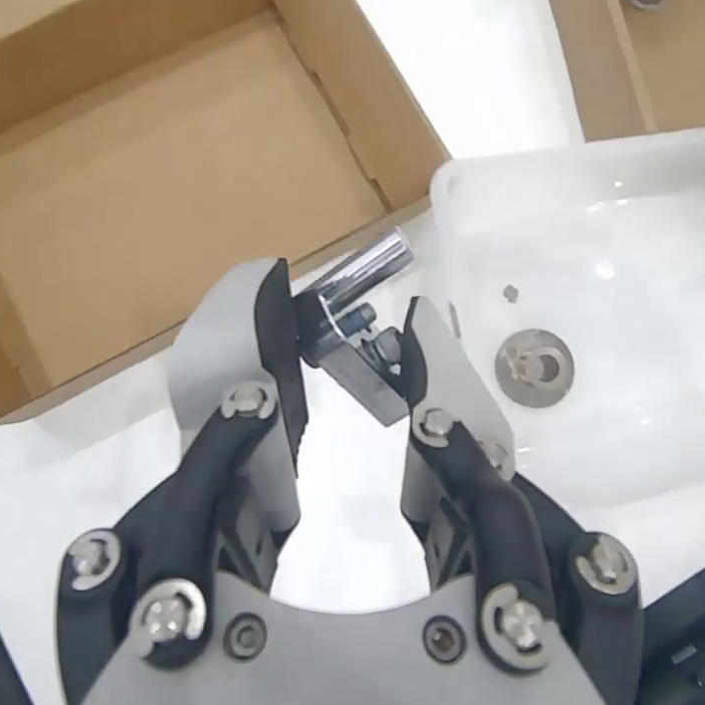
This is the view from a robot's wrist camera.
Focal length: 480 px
[INFO] grip width for the round metal flange seen at [532, 363]: 5.9 cm
